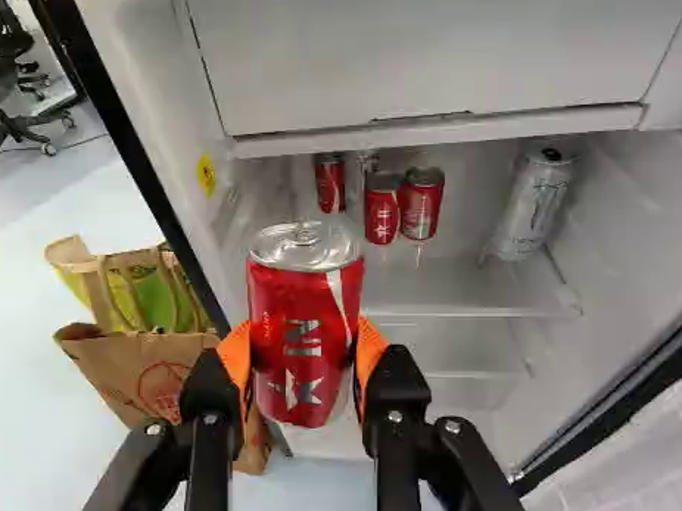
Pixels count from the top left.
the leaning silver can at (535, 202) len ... 0.15 metres
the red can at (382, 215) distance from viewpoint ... 0.52 metres
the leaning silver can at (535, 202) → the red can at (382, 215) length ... 0.19 metres
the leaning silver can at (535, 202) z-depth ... 0.43 metres
